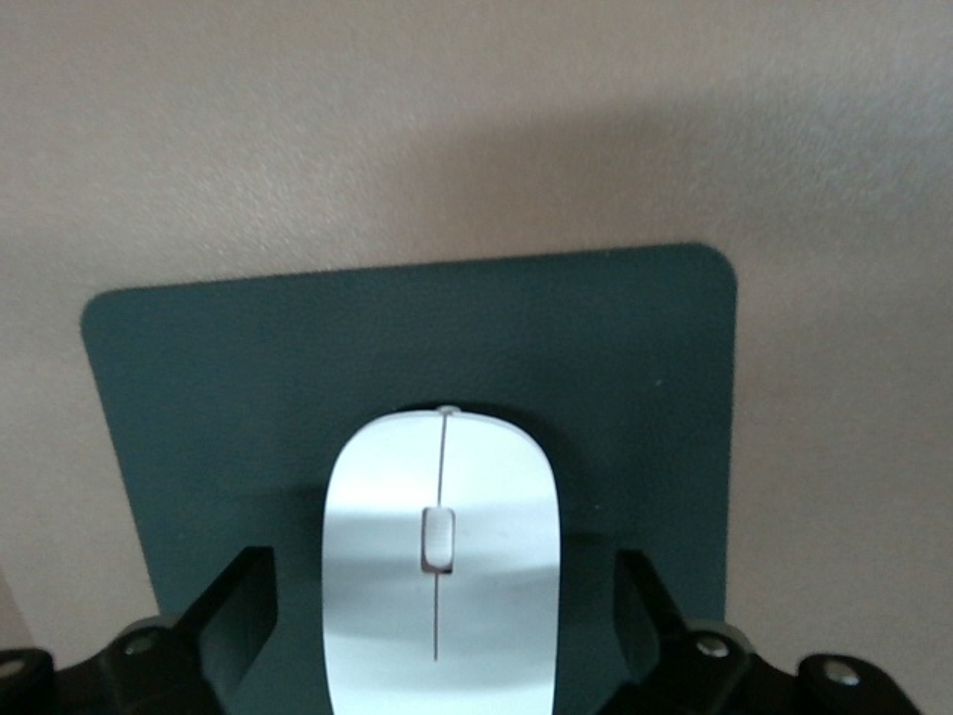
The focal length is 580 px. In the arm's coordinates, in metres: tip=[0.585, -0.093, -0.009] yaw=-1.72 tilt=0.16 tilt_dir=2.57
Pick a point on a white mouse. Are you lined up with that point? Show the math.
White mouse: pixel (441, 560)
Where the gripper would land: (445, 582)
Offset right in the picture ≈ 0.004 m
Offset up in the picture ≈ 0.024 m
Picture right, in the arm's axes = (cos(yaw), sin(yaw)) = (cos(-1.72), sin(-1.72)) = (-0.149, -0.989)
Picture up, in the arm's axes = (-sin(yaw), cos(yaw)) = (0.989, -0.149)
Move = offset right × picture right + offset up × picture up = 0.004 × (-0.149, -0.989) + 0.024 × (0.989, -0.149) = (0.023, -0.008) m
Goal = tip + move = (0.585, -0.093) + (0.023, -0.008) = (0.608, -0.101) m
Distance to move = √(0.023² + (-0.008)²) = 0.024 m
Lined up (within 0.02 m)? 0.024 ≥ 0.02, so no
